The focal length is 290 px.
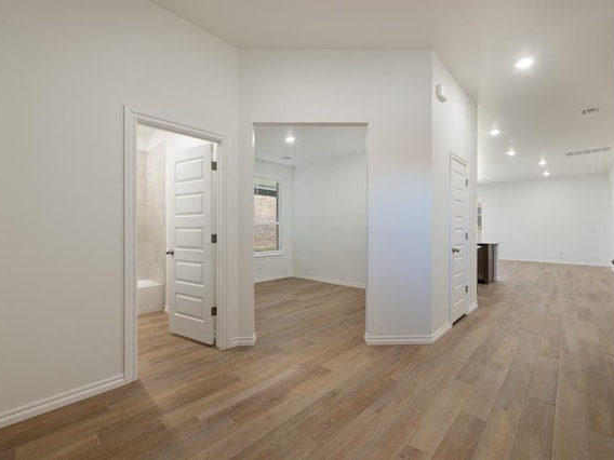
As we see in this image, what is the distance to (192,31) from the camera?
2577 millimetres

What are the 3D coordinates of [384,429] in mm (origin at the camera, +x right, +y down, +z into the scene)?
(459, 1180, 1683)

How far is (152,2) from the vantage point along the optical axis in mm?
2324

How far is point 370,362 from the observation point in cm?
253

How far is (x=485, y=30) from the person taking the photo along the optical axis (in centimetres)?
259

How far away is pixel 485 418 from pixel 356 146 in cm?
470

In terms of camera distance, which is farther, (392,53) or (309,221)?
(309,221)

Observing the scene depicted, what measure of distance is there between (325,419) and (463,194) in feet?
10.4

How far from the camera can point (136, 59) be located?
88.2 inches

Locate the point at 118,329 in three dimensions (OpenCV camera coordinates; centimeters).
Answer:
(-140, 75, 217)

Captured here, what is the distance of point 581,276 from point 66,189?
31.4 ft

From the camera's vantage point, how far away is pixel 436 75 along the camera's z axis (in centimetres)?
296

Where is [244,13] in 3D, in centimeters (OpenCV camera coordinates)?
(-52, -182, 243)

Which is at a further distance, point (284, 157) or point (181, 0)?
point (284, 157)

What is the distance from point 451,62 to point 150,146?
13.6 feet

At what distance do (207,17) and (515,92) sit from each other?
3.84 metres

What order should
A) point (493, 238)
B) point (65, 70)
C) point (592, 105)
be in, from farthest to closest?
point (493, 238) → point (592, 105) → point (65, 70)

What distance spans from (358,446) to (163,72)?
2994mm

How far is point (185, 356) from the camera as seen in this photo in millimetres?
2669

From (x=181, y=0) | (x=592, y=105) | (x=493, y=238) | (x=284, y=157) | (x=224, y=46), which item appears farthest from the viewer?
(x=493, y=238)

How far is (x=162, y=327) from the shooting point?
3.44 metres

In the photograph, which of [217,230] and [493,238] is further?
[493,238]

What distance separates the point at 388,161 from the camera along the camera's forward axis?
288 centimetres
